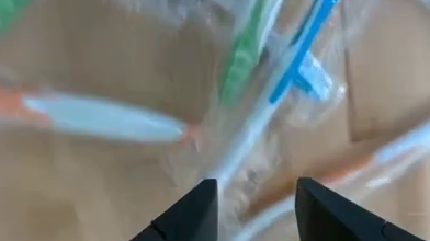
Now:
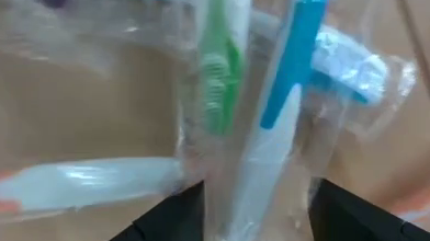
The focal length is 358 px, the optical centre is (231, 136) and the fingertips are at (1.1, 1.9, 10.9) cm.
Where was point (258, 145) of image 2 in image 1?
[262, 113]
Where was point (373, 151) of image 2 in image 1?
[310, 139]
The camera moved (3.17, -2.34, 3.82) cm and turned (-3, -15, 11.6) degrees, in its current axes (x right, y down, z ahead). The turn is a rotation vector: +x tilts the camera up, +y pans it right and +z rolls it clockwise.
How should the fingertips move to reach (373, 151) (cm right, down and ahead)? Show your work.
Same point in image 1: (310, 139)
Lens distortion: small
Without the rotation = (310, 139) rotated by (3, 15, -11.6) degrees = (413, 92)
Disparity in y = 92 - 151 = -59 px
Pixels from centre = 92 - 136 = -44 px
Depth = (focal length * move down - pixels from centre * move ahead) / disparity = (358 * (-2.34) - (-44) * 3.82) / (-59) = (-837.72 - (-168.08)) / (-59) = -669.64 / (-59) = 11.3 cm
Right of the camera = (x - centre x) * depth / focal length = (373 - 231) * 11.3 / 358 = 4.5 cm
Down from the camera = (y - centre y) * depth / focal length = (151 - 136) * 11.3 / 358 = 0.5 cm
Offset = (right, down, depth) - fingertips = (4.5, 0.5, 11.3) - (1.1, 1.9, 10.9) = (3.4, -1.4, 0.4) cm
Between the fingers? maybe
